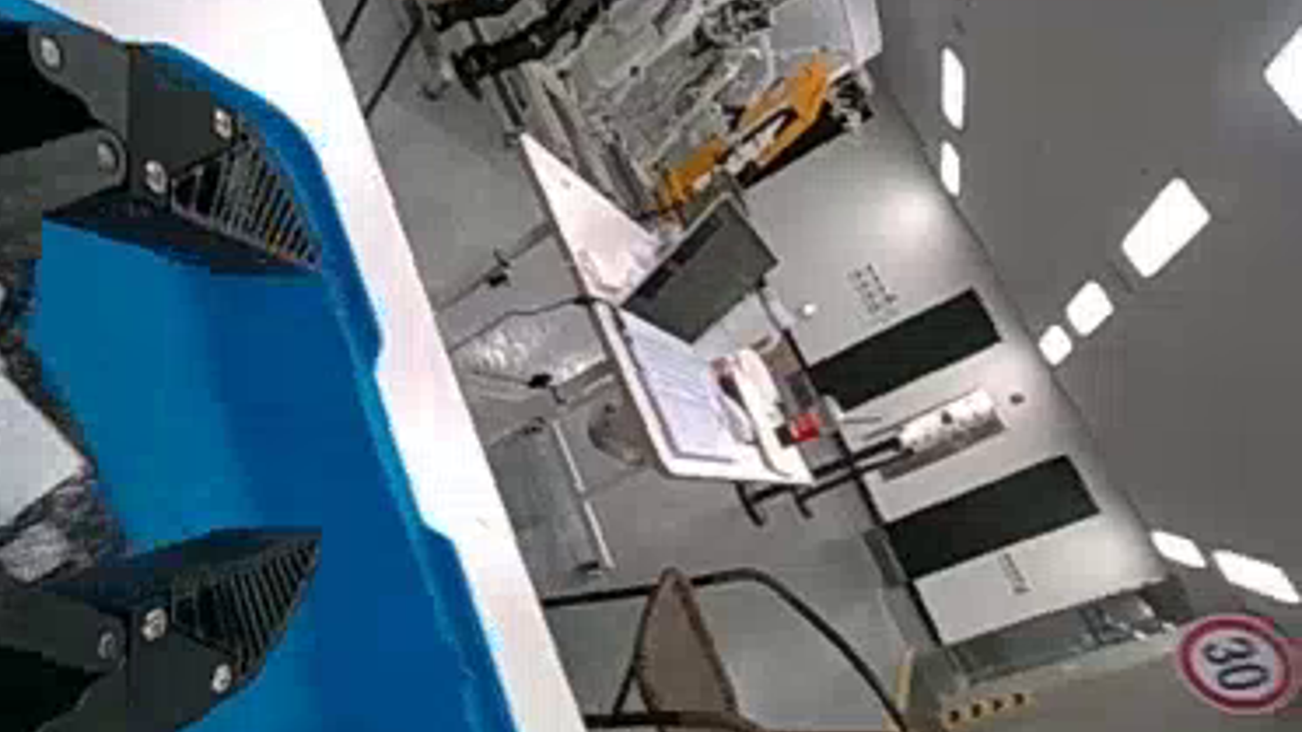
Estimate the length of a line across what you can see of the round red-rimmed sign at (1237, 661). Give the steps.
Actual size ≈ 47.6 cm
Edges: (1237, 614), (1237, 712)
Size in the image = 712 - 614 = 98 px
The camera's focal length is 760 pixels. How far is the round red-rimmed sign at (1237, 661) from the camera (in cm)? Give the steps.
Distance = focal length · actual size / size in the image = 760 · 47.6 / 98 = 369.1 cm
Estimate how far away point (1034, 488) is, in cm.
847.0
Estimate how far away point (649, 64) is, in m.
5.062
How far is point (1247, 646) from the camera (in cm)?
365.5
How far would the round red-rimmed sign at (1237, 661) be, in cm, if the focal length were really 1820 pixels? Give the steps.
Distance = focal length · actual size / size in the image = 1820 · 47.6 / 98 = 884.0 cm
